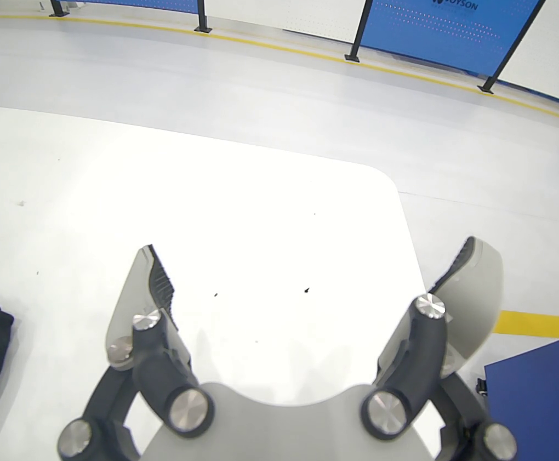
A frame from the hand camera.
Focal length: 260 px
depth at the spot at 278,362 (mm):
230
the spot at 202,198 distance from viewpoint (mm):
342
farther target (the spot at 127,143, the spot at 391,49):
spot at 391,49
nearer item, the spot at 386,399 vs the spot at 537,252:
spot at 386,399
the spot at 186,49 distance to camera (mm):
2137
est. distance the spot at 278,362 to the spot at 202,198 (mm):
216
